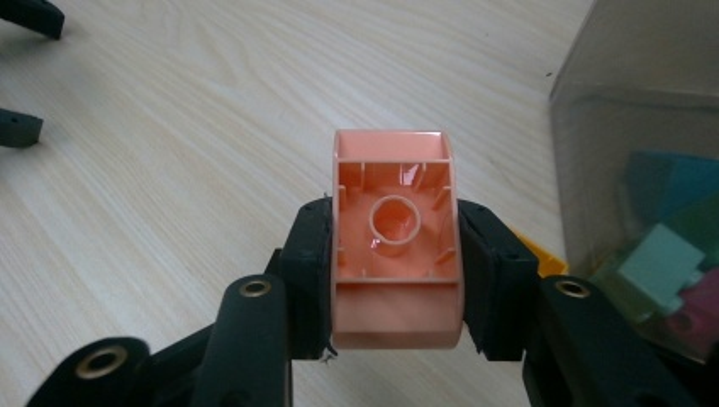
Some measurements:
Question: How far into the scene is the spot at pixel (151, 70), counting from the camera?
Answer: 0.243 metres

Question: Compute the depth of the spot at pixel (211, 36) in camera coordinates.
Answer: 0.256 metres

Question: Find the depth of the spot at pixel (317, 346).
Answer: 0.075 metres

